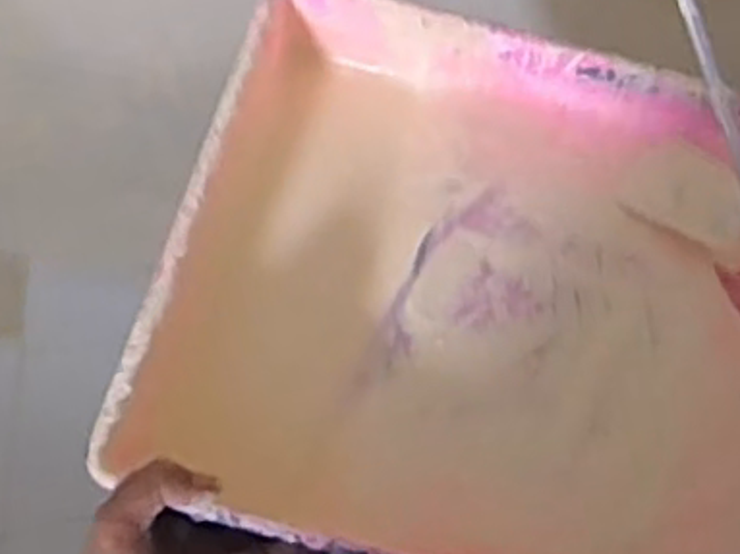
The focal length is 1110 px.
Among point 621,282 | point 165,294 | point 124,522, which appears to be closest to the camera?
point 124,522

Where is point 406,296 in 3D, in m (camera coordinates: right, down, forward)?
(0.019, 0.010, 0.580)

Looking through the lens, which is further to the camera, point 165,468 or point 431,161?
point 431,161

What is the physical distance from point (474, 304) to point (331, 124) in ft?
0.419

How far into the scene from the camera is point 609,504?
53.5cm

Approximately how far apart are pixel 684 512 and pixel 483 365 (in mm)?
118

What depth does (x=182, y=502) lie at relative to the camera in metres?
0.486

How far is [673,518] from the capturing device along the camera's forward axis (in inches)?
20.90

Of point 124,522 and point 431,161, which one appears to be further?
point 431,161

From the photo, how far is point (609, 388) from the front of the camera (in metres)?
0.558

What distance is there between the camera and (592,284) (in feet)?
1.908

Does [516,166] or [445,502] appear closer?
[445,502]

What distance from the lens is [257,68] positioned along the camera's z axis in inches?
22.64

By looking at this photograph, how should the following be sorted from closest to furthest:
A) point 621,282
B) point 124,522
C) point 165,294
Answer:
point 124,522 → point 165,294 → point 621,282

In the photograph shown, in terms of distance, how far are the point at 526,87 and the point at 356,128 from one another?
0.316 ft

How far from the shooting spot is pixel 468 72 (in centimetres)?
60.6

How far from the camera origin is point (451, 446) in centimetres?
54.6

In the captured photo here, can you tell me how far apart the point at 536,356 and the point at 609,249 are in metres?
0.071

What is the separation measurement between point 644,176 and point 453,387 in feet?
0.520

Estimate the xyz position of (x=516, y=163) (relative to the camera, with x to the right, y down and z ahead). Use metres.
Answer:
(0.079, -0.062, 0.598)

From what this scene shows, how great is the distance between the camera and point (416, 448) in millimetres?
547

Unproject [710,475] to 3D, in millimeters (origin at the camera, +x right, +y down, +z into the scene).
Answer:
(164, 96, 540)
